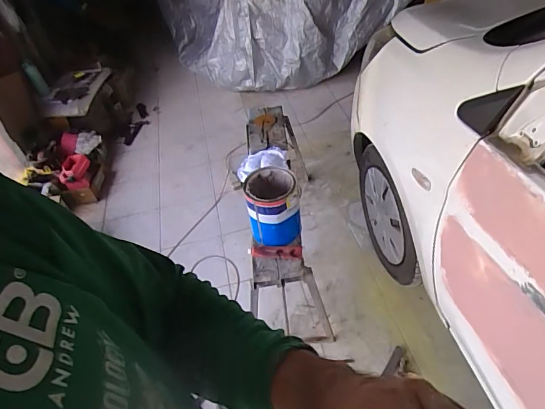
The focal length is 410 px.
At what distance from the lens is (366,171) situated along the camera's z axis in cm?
176.6

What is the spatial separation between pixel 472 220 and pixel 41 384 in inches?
36.39

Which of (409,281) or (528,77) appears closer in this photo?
(528,77)

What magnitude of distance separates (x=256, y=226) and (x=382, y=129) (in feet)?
1.891

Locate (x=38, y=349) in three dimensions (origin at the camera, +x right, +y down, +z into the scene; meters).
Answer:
(-0.123, 0.076, 0.216)

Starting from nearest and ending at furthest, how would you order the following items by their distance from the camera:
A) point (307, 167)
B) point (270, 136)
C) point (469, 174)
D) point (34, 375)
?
point (34, 375) → point (469, 174) → point (270, 136) → point (307, 167)

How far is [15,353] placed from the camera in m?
0.204

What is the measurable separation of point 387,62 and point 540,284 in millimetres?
940

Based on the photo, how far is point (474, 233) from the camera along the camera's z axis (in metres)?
0.938

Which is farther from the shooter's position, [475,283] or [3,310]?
[475,283]

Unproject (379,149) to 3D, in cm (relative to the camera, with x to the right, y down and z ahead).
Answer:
(40.5, -20.7, 155.5)

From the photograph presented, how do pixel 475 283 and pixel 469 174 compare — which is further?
pixel 475 283

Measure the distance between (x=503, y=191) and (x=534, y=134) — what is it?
12.4 cm

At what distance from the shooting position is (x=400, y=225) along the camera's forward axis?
59.51 inches

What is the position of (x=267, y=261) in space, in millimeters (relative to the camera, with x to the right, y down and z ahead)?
(-17, 186, 1338)

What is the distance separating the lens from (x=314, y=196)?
7.647 feet

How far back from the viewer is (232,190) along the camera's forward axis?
7.921 feet

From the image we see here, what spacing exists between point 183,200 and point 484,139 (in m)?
1.822

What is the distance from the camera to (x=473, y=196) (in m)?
0.928

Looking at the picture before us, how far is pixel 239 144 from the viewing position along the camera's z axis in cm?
284.1

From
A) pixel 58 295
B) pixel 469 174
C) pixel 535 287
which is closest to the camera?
pixel 58 295

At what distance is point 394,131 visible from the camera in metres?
1.459

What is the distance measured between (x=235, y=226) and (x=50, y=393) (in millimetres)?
2011
